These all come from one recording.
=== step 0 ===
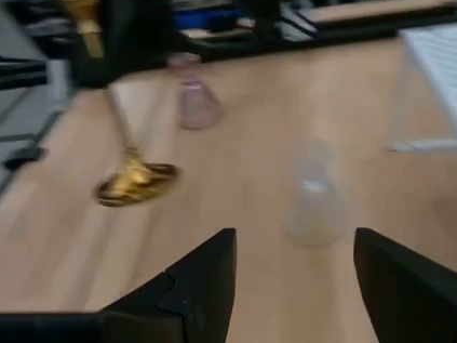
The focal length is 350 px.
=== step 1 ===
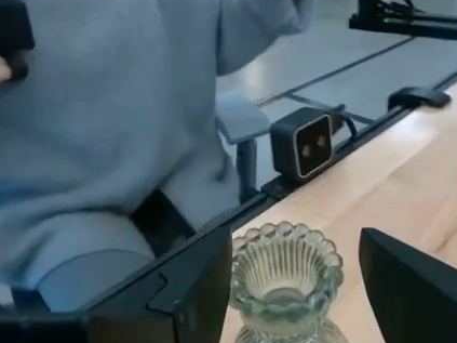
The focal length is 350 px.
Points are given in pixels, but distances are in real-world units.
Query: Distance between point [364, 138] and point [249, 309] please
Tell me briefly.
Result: distance from point [364, 138] to point [249, 309] is roughly 27.4 cm
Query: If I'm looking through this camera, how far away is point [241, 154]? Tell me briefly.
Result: Point [241, 154] sits 73.3 cm from the camera.
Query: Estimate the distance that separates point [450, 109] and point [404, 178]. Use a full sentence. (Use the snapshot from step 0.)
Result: The actual distance between point [450, 109] and point [404, 178] is close to 15.2 cm.
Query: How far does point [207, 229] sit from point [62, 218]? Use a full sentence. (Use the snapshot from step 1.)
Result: Measured point to point, point [62, 218] and point [207, 229] are 36.9 cm apart.
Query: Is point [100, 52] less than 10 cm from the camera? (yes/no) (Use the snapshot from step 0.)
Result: No
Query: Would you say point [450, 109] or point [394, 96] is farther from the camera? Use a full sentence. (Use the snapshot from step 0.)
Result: As for point [450, 109] and point [394, 96], the farther away is point [394, 96].
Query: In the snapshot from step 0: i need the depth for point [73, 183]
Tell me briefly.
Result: The distance from the camera to point [73, 183] is 47.8 cm.
